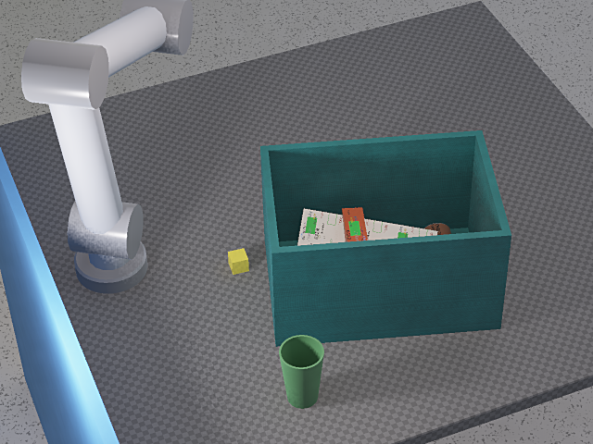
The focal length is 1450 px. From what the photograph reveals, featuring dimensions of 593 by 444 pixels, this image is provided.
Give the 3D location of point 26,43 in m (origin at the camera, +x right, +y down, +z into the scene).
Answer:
(-0.804, -0.531, 4.317)

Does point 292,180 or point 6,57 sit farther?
point 6,57

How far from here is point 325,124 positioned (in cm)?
284.0

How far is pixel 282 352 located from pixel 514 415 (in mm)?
1134

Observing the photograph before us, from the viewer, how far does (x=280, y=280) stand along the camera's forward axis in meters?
2.313

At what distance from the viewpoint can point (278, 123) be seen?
9.332 feet

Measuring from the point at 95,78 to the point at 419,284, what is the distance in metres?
0.618

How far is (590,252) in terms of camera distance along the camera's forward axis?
8.428 ft

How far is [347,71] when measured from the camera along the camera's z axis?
2.961 meters

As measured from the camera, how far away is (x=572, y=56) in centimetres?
422.2

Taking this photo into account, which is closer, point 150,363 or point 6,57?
point 150,363

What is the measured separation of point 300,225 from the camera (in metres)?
2.575

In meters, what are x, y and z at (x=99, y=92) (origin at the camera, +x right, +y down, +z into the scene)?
(-0.297, -0.195, 2.189)

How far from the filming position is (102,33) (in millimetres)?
2273

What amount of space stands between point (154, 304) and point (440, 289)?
0.499 metres

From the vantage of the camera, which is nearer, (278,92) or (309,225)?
(309,225)

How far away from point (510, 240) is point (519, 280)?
0.241m

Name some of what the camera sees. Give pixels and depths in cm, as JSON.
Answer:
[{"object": "cup", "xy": [301, 369], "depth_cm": 224.1}]
